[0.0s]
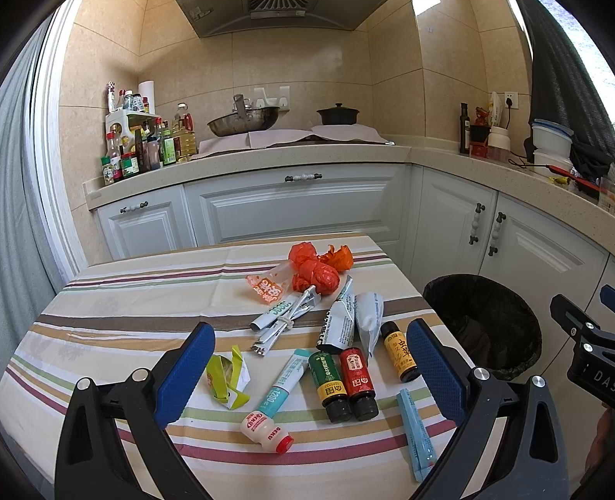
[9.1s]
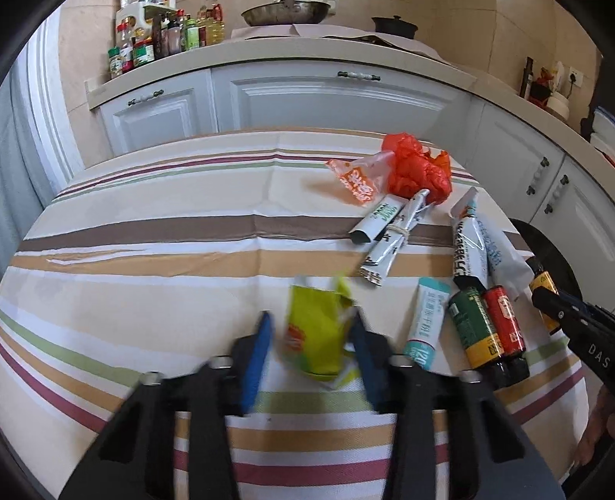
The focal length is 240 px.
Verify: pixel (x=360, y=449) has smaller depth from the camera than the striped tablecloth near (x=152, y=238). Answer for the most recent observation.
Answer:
Yes
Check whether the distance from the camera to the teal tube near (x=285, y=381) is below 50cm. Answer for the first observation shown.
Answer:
Yes
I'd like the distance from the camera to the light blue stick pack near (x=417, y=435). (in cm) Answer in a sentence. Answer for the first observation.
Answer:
That's 12.8cm.
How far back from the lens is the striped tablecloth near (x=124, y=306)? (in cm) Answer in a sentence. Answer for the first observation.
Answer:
The striped tablecloth near (x=124, y=306) sits about 30.2cm away.
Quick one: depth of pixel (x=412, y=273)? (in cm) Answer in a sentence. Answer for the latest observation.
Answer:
That's 16.1cm.
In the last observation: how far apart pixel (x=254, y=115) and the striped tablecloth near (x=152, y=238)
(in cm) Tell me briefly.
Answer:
About 54.2cm, straight-line.
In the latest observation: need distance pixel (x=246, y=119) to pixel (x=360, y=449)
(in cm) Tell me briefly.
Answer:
Approximately 71.3cm.
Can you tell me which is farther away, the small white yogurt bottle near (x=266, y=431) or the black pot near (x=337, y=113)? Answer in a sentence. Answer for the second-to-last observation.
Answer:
I'd go with the black pot.
